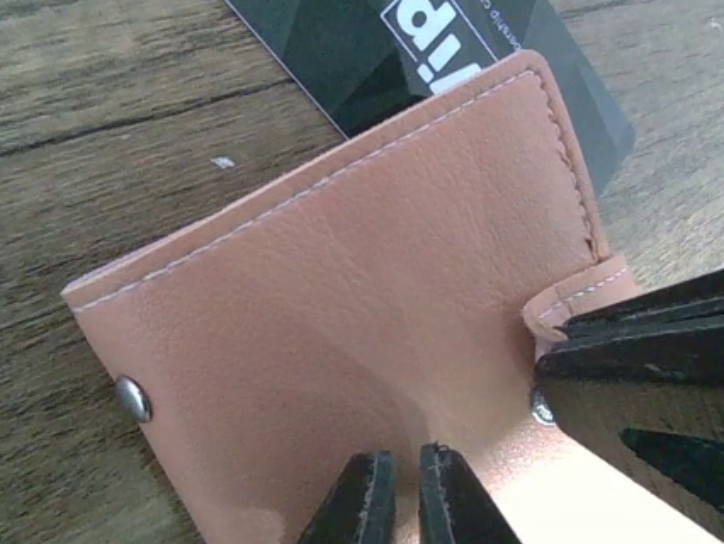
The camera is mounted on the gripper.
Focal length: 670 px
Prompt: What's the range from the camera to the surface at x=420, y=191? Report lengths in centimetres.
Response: About 9.6 centimetres.

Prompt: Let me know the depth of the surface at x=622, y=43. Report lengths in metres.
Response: About 0.140 metres.

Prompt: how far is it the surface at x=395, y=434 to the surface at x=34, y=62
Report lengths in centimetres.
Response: About 7.1 centimetres.

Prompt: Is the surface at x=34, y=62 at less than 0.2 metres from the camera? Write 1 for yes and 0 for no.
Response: 1

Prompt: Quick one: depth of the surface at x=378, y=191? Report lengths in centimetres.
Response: About 9.4 centimetres.

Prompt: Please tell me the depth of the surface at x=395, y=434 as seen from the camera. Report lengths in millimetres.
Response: About 98 millimetres.

